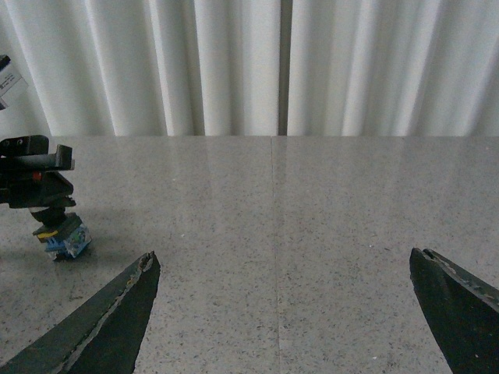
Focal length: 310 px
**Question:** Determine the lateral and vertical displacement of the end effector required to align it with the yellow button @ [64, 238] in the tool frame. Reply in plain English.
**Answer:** It's 196mm left and 129mm down in the gripper's frame.

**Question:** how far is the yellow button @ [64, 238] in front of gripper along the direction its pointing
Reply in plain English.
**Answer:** Looks like 169mm.

